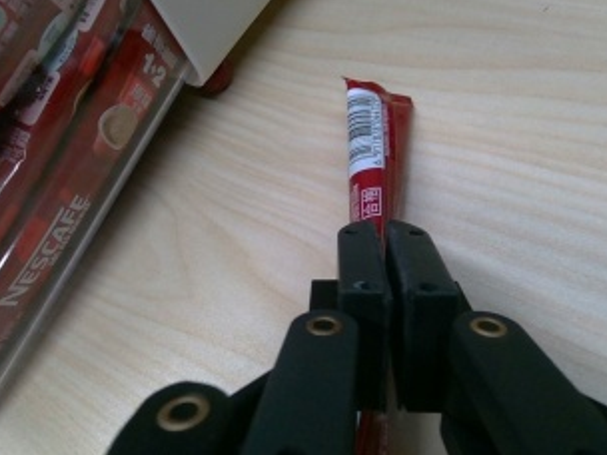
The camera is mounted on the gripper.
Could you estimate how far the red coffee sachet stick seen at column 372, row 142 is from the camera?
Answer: 12.3 centimeters
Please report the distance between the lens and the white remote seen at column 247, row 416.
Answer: I can't see the white remote here.
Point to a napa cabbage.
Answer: I can't spot any napa cabbage.
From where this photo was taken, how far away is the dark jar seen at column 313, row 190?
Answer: I don't see the dark jar anywhere in the frame.
